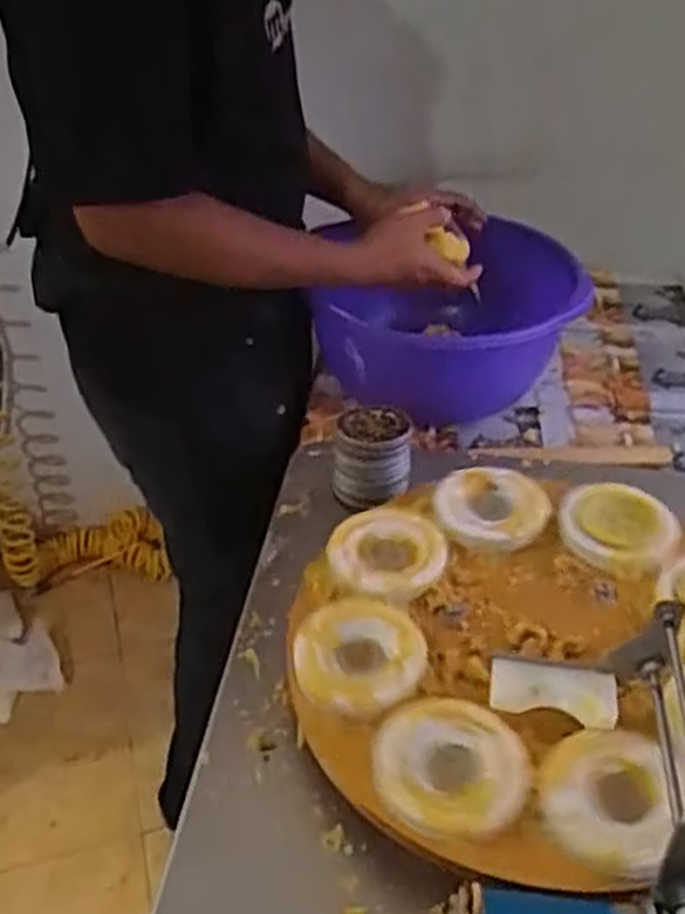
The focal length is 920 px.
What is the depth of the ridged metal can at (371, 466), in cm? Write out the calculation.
Opposite edges: (366, 406), (366, 509)
Physical size ≈ 10.2 cm
Size in the image = 509 - 406 = 103 px
Distance from the camera = focal length * physical size / size in the image = 920 * 10.2 / 103 = 91.1 cm
